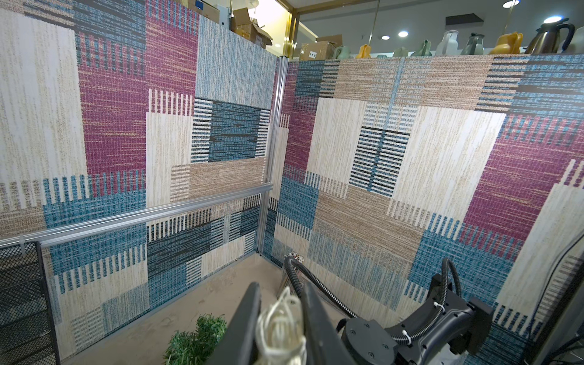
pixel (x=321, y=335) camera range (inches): 2.7
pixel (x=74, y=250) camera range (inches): 21.4
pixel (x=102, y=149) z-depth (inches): 20.4
